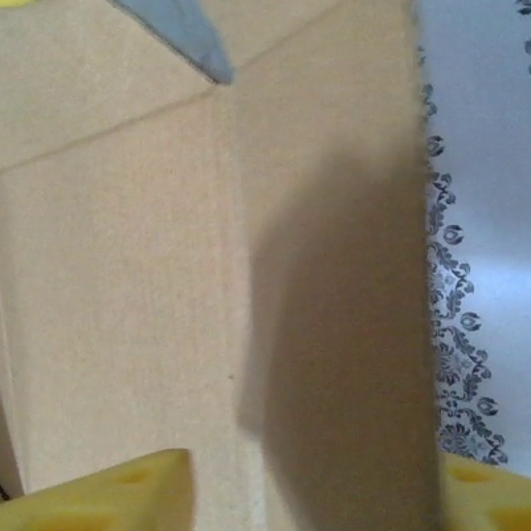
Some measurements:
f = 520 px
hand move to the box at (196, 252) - Left 22 mm, up 28 mm, forward 36 mm.
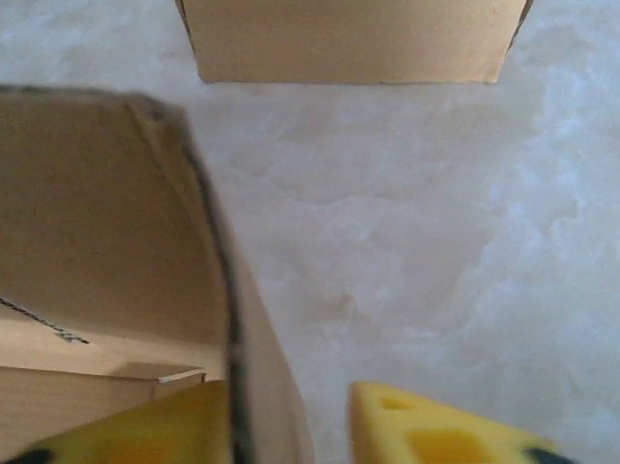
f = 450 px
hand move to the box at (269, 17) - Left 8 mm, up 72 mm, forward 152 mm.
